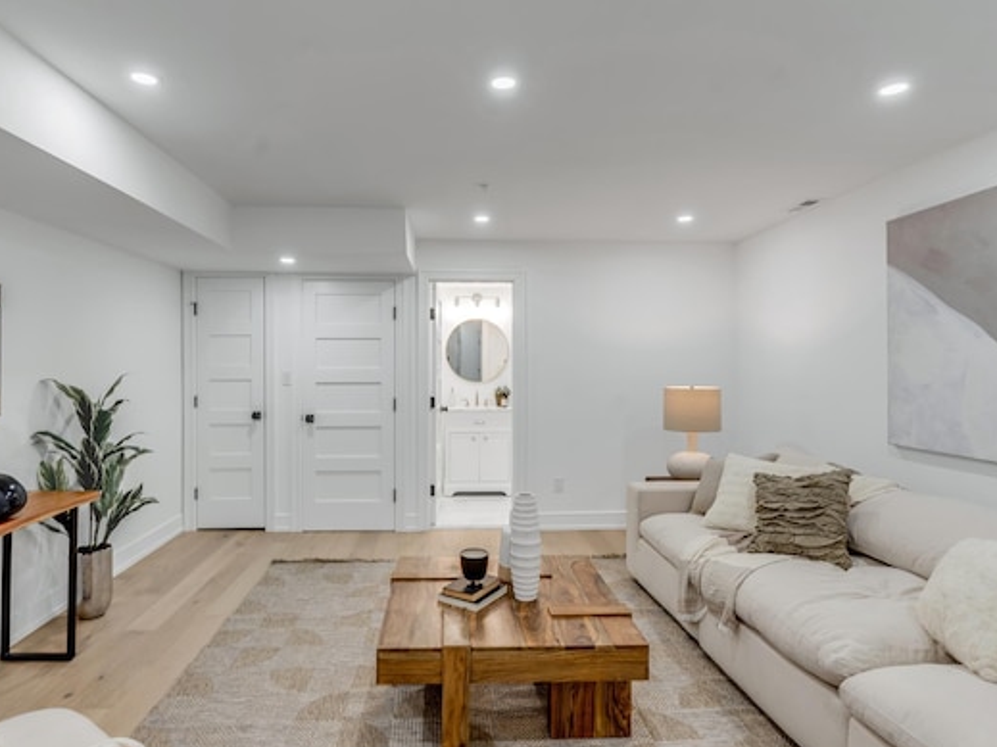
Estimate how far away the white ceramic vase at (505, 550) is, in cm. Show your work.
Opposite edges: (503, 525), (505, 582)
Actual size ≈ 23.6 cm
Size in the image = √((505 - 503)² + (582 - 525)²) = 57 px
Focal length ≈ 610 px
Depth = focal length · actual size / size in the image = 610 · 23.6 / 57 = 252.6 cm
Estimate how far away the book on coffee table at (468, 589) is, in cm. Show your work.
Opposite edges: (441, 591), (504, 585)
Actual size ≈ 24.8 cm
Size in the image = √((504 - 441)² + (591 - 585)²) = 63 px
Depth = focal length · actual size / size in the image = 610 · 24.8 / 63 = 240.1 cm
